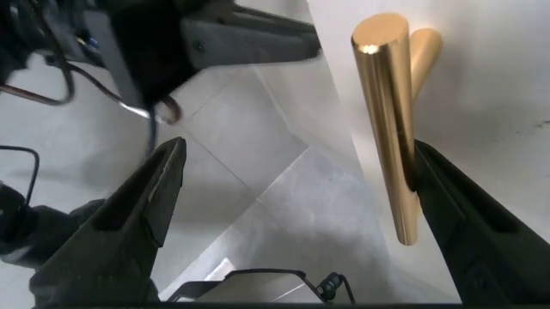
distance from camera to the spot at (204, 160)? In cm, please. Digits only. 68.0
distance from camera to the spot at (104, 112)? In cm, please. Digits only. 51.0
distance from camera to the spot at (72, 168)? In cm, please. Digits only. 53.9
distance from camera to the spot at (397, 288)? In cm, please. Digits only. 65.5
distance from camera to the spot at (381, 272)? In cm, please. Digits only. 68.0
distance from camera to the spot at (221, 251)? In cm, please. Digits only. 91.4
